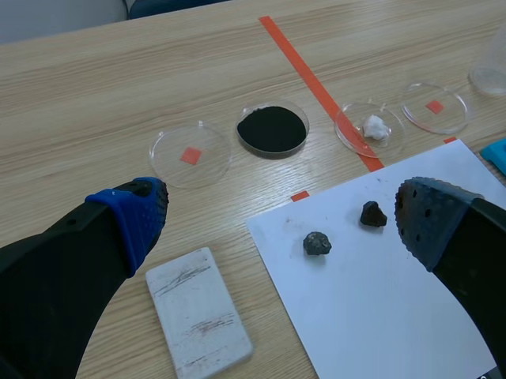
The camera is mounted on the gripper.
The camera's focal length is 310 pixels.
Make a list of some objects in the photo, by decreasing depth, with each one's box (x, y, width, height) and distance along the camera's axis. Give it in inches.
1. clear petri dish: [402, 82, 67, 52], 16.5 in
2. clear petri dish: [334, 103, 72, 56], 15.6 in
3. black powder: [237, 107, 70, 46], 14.9 in
4. white cotton ball: [363, 115, 28, 26], 14.8 in
5. clear petri dish: [149, 121, 82, 68], 14.1 in
6. dark rock: [360, 201, 27, 26], 12.3 in
7. dark rock: [303, 231, 29, 24], 11.5 in
8. white paper sheet: [247, 141, 259, 238], 11.1 in
9. blue object: [85, 177, 83, 100], 3.8 in

